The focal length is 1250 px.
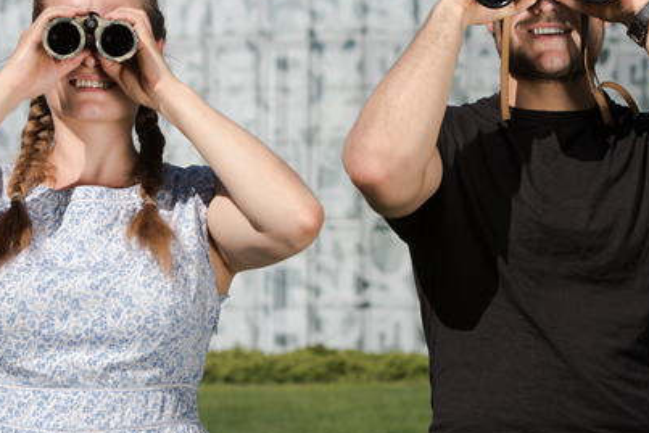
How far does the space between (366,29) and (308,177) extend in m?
2.32

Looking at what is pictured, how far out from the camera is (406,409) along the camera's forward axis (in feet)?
41.6

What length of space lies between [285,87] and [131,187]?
15.1 metres

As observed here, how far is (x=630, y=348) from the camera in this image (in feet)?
9.42

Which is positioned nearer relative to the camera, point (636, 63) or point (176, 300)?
point (176, 300)

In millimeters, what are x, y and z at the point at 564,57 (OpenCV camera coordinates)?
(606, -402, 3132)

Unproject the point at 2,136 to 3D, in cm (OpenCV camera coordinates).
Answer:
(-492, -123, 1925)

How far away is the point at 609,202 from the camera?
3.01 meters

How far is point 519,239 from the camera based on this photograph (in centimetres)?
299

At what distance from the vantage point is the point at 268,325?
18.0 metres

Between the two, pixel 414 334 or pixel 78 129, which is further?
pixel 414 334

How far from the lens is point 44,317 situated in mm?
2924

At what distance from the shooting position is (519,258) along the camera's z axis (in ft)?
9.76

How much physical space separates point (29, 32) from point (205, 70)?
1552 cm

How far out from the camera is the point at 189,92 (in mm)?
3124

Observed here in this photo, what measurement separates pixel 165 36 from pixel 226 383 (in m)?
12.8

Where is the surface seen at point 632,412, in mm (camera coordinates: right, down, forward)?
(695, 444, 2824)

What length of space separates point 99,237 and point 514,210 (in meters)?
1.01

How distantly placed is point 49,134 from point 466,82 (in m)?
14.9

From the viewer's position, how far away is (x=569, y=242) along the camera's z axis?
2.96 meters

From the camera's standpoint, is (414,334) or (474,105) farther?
(414,334)
